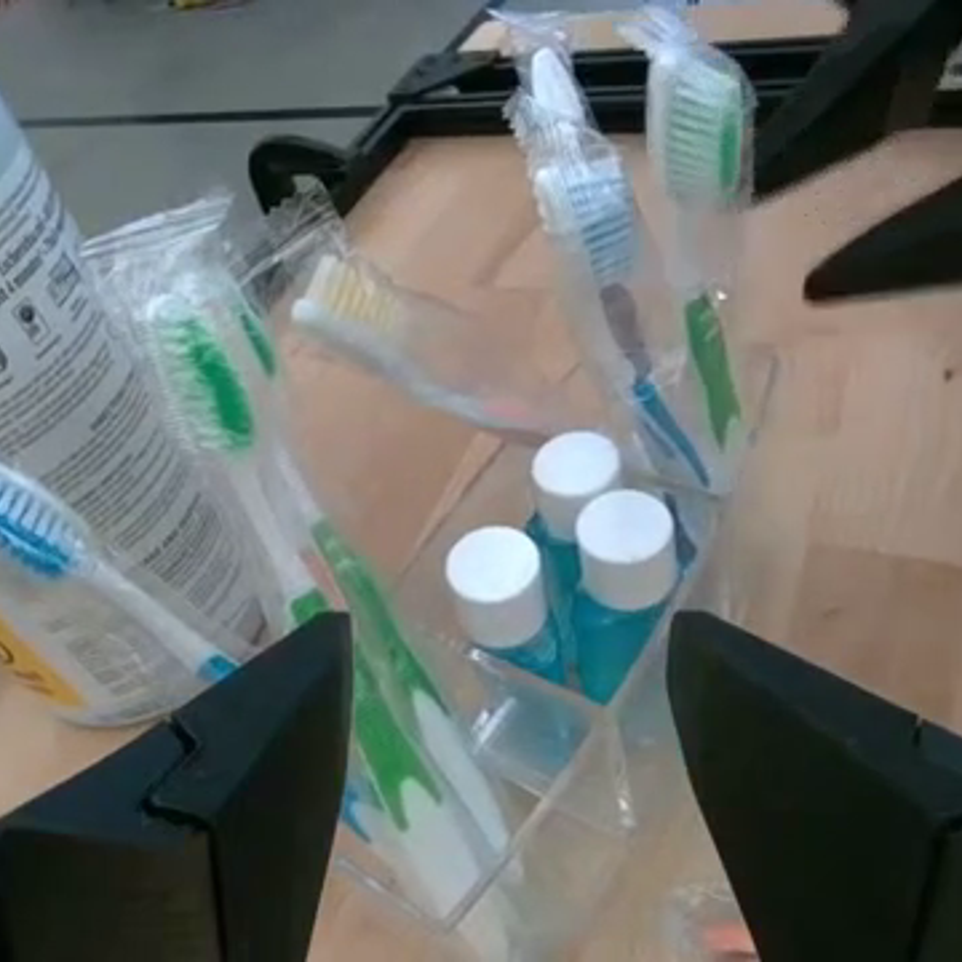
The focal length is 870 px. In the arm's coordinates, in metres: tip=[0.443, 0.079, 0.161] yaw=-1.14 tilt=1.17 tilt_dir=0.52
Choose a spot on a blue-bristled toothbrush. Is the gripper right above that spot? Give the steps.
Blue-bristled toothbrush: at (6, 506)
Spot straight below the gripper: below the image
Gap right in the image ~ -0.092 m
Gap up in the image ~ 0.049 m
Image right, in the arm's axes = (cos(yaw), sin(yaw)) = (cos(-1.14), sin(-1.14)) = (0.418, -0.909)
Image up, in the arm's axes = (-sin(yaw), cos(yaw)) = (0.909, 0.418)
Move = gap right * image right + gap up * image up = -0.092 * (0.418, -0.909) + 0.049 * (0.909, 0.418) = (0.006, 0.104) m
Target = tip + move = (0.443, 0.079) + (0.006, 0.104) = (0.449, 0.183) m
Distance to move = sqrt(0.006**2 + 0.104**2) = 0.104 m
Lined up (within 0.02 m)? 0.104 >= 0.02, so no
